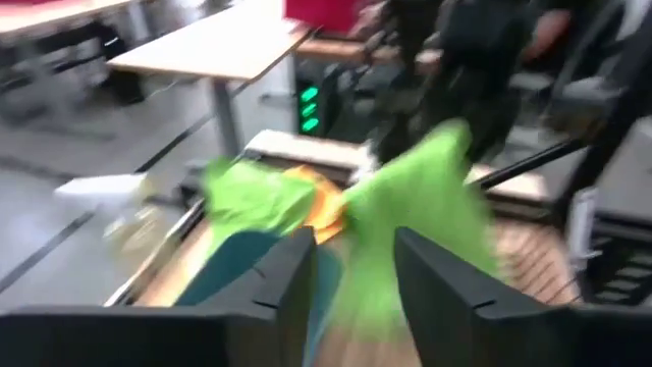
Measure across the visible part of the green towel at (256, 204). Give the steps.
Physical size ≈ 22.6 cm
Edge pixels: (206, 207), (311, 202)
Size in pixels = sqrt((311 - 206)^2 + (207 - 202)^2) = 105 px
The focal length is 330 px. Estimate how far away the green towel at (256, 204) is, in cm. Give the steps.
Distance = focal length * physical size / size in pixels = 330 * 22.6 / 105 = 71.0 cm
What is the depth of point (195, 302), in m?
0.456
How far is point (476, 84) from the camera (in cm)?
24.6
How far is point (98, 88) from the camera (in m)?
3.518
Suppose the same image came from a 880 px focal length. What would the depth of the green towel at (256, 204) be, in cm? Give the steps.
Distance = focal length * physical size / size in pixels = 880 * 22.6 / 105 = 189.4 cm
